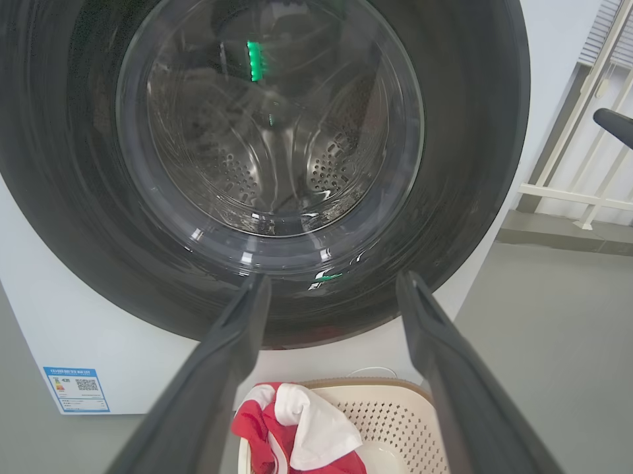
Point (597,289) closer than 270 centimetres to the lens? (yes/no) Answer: yes
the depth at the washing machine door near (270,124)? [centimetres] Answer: ~36.6 centimetres
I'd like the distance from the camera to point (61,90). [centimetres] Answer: ~26.6 centimetres
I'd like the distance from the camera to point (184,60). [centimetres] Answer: ~30.8 centimetres
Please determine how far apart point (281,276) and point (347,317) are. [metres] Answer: ~0.097 metres
